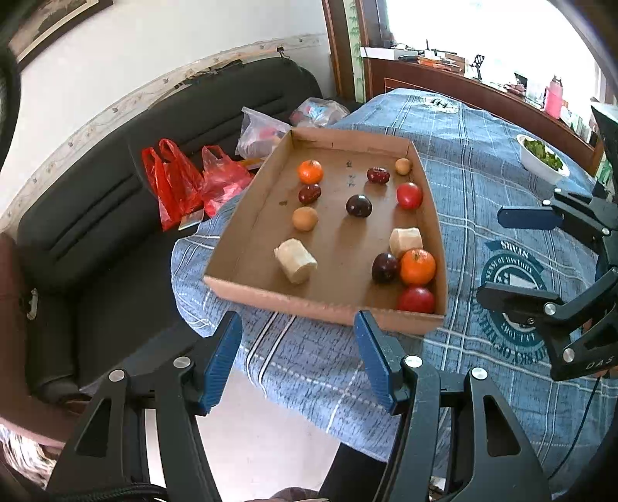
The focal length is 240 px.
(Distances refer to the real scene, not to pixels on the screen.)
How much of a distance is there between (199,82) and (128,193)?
63.4 centimetres

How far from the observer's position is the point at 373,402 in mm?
150

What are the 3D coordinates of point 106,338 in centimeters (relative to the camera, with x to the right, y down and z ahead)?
(-70.8, 31.8, 63.0)

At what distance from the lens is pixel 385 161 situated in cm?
33.8

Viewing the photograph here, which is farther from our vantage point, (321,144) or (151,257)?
(151,257)

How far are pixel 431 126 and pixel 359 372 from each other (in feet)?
1.75

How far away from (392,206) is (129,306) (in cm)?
88.7

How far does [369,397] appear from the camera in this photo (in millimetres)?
152

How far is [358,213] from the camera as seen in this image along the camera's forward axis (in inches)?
9.99

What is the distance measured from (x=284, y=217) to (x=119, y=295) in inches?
33.79

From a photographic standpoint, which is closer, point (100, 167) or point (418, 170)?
point (418, 170)

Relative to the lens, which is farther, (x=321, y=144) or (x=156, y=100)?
(x=156, y=100)

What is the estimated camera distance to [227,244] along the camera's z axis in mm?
225

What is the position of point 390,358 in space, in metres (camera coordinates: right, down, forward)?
(0.035, 0.039, 0.078)

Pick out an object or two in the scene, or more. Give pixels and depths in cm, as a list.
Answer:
- shallow cardboard tray [321, 305]: 16.9 cm
- tangerine [417, 267]: 18.8 cm
- pale chunk [296, 260]: 20.1 cm
- red tomato [416, 299]: 17.5 cm
- dark plum [384, 267]: 19.8 cm
- black sofa [97, 216]: 76.9 cm

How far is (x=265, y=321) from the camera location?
0.672ft

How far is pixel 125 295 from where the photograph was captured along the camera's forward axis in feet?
2.41

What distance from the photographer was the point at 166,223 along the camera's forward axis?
0.85 metres
